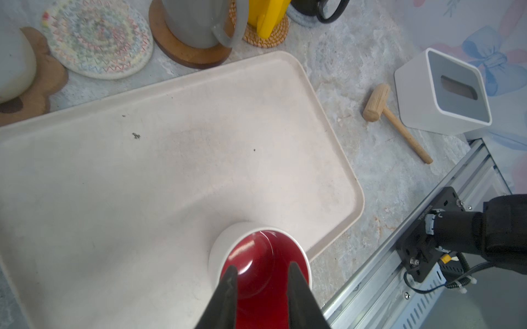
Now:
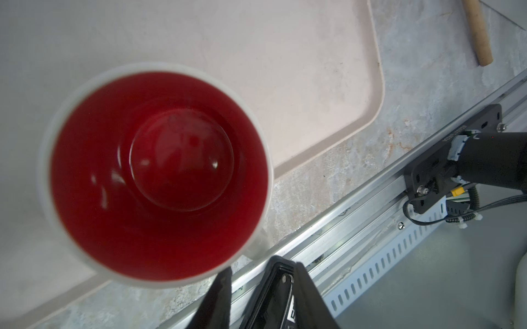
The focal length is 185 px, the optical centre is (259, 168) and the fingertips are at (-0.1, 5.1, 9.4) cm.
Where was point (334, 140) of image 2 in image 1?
[338, 232]
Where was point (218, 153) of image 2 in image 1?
[264, 252]
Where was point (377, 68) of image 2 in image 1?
[355, 181]
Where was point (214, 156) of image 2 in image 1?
[262, 254]
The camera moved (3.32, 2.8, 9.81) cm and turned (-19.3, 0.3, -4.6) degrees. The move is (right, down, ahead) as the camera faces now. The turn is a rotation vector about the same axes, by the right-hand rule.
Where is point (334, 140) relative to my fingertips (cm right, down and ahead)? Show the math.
Match in image 1: (338, 232)
Lens distortion: small, but non-square pixels can throw off triangulation
Depth ≈ 18.8 cm
Right of the camera = (x - centre x) * depth / focal length = (334 - 259) * 18.8 / 185 = 7.6 cm
Down from the camera = (y - centre y) * depth / focal length = (140 - 168) * 18.8 / 185 = -2.8 cm
Offset = (right, down, depth) - fingertips = (7.6, -2.8, 18.8) - (-0.1, 5.1, 9.4) = (7.7, -7.9, 9.4) cm
Is that point where the fingertips would close? no
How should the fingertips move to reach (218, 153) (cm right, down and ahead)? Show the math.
Match in image 1: (264, 252)
Lens distortion: small
With the camera's turn undone = (264, 252) rotated by (19.3, -0.3, 4.6) degrees = (259, 185)
Shift in x = 259 - 218 = 41 px
Pixels from centre = 259 - 259 = 0 px
Depth = (focal length * move right - pixels from centre * move ahead) / shift = (185 * 3.32 - 0 * 9.81) / 41 = (614.2 - 0) / 41 = 614.2 / 41 = 15.0 cm
Right of the camera = (x - centre x) * depth / focal length = (218 - 259) * 15.0 / 185 = -3.3 cm
Down from the camera = (y - centre y) * depth / focal length = (153 - 168) * 15.0 / 185 = -1.2 cm
Offset = (right, down, depth) - fingertips = (-3.3, -1.2, 15.0) - (-0.1, 5.1, 9.4) = (-3.2, -6.3, 5.6) cm
Is that point where the fingertips would close? no
